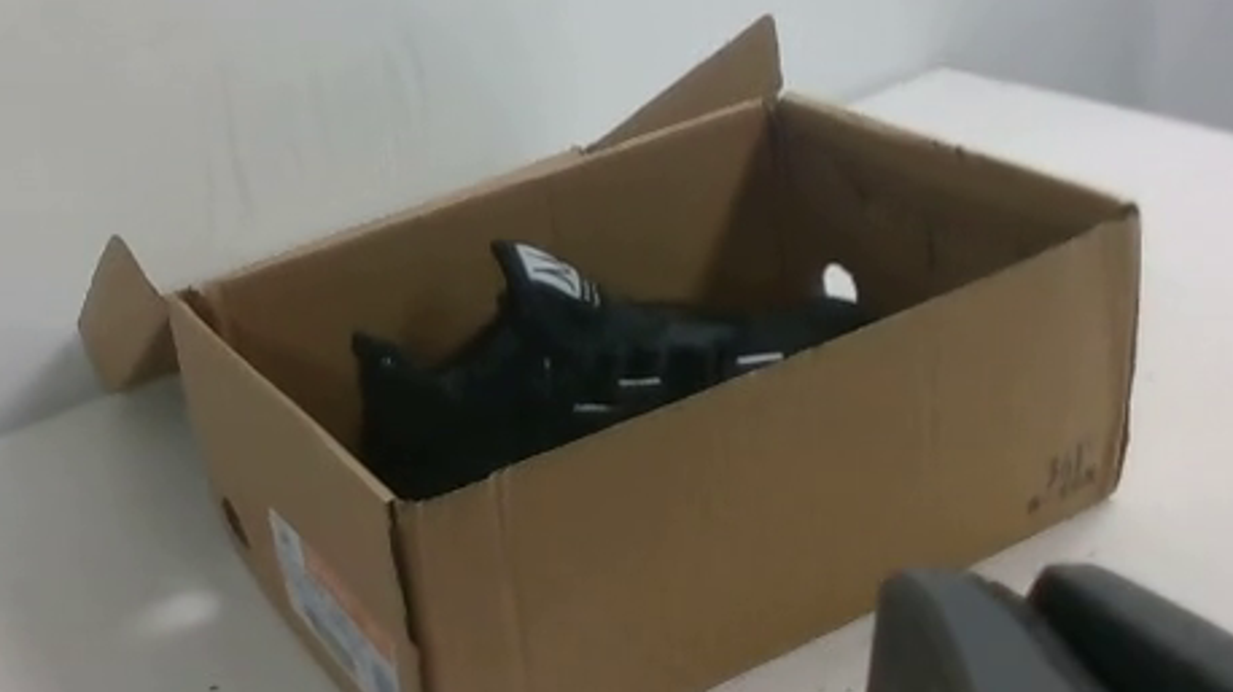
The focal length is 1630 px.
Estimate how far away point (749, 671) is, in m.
0.61
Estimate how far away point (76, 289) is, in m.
0.87
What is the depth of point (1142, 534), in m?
0.65
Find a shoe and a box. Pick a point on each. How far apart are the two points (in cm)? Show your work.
Shoe: at (574, 375), depth ~ 66.4 cm
Box: at (736, 512), depth ~ 57.1 cm
Offset across the image ~ 6.5 cm
Depth offset = 66.4 - 57.1 = 9.3 cm
Distance = sqrt(offset across the image**2 + depth offset**2) = sqrt(6.5**2 + 9.3**2) = 11.3 cm
